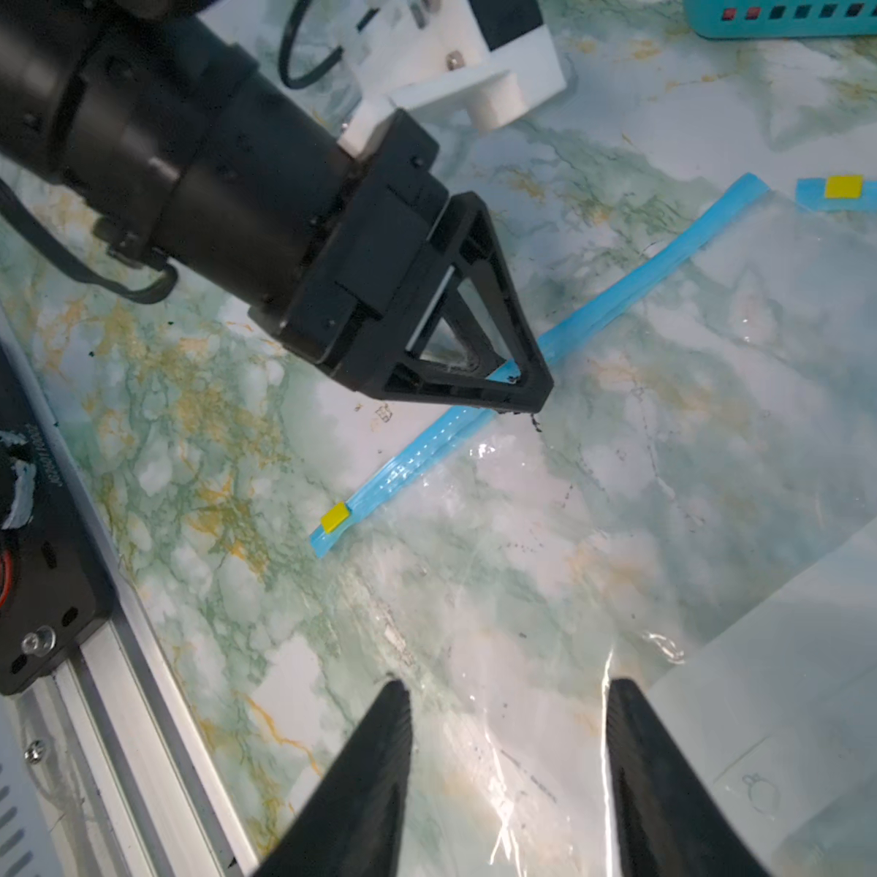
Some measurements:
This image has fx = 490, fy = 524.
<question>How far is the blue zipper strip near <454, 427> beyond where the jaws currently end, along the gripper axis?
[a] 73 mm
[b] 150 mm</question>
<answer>[b] 150 mm</answer>
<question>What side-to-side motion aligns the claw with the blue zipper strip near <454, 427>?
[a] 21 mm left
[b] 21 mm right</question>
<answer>[a] 21 mm left</answer>
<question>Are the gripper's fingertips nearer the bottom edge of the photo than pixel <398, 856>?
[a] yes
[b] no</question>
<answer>[b] no</answer>
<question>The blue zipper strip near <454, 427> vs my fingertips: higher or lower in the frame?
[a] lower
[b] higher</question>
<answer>[b] higher</answer>
